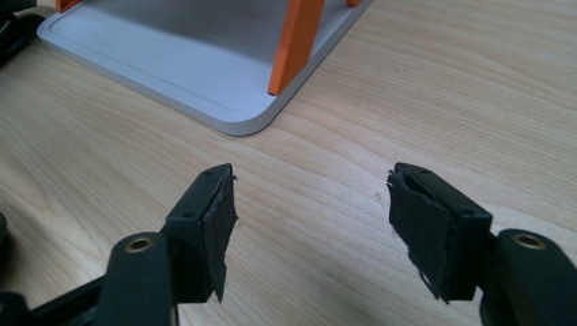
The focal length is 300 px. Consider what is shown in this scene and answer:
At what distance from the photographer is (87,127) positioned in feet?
0.661

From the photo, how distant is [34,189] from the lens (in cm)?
17.7

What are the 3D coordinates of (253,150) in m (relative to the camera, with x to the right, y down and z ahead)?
(-0.020, -0.008, 0.177)

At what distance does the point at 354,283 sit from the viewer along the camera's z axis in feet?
0.433

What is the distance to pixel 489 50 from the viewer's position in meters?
0.203

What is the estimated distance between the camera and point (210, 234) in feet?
0.230

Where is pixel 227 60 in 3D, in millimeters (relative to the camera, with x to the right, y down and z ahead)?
(-42, -72, 207)

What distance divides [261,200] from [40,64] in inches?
9.32

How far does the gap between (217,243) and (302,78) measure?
146 mm

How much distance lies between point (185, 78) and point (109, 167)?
75 millimetres

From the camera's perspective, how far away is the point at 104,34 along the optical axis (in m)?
0.247

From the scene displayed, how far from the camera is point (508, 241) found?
6.3 centimetres

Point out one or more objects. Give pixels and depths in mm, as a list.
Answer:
- orange leg (295,41): 169 mm

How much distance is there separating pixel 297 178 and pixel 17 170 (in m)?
0.179

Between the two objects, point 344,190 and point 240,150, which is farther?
point 240,150

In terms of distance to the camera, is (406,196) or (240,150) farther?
(240,150)

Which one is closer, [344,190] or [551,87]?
[344,190]

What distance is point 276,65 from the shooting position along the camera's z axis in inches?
6.78
